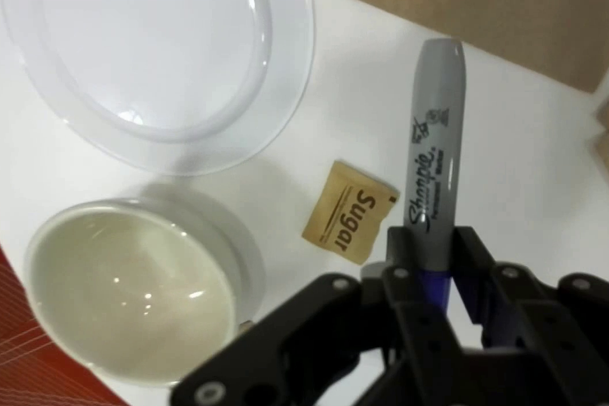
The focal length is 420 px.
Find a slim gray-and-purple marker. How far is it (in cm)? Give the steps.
Pixel: (434, 131)
Opposite edges: (407, 171), (457, 175)
Size in pixels = √((457 − 407)² + (175 − 171)²) = 50 px
True size ≈ 1.9 cm
Depth = focal length × true size ÷ size in pixels = 420 × 1.9 ÷ 50 = 16.0 cm
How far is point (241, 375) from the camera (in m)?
0.09
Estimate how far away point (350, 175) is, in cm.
27.3
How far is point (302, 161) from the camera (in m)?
0.28
